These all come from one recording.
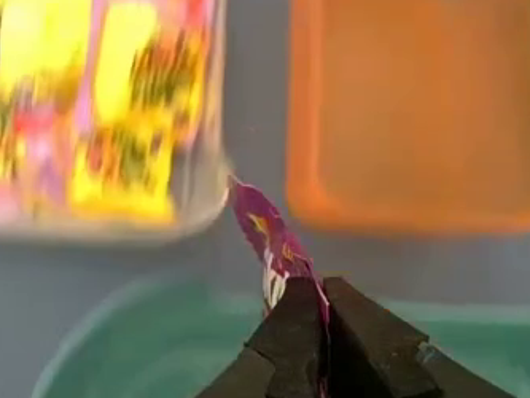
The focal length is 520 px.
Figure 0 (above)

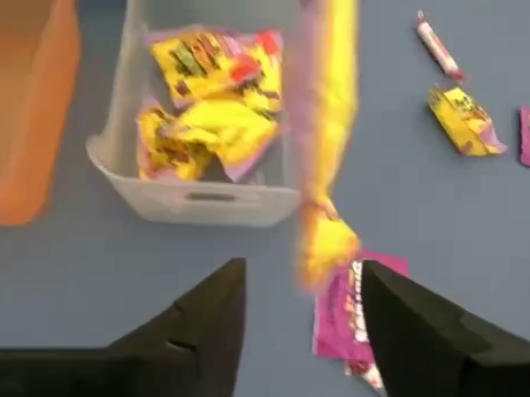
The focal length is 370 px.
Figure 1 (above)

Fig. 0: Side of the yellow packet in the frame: left.
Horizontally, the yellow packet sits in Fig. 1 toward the right.
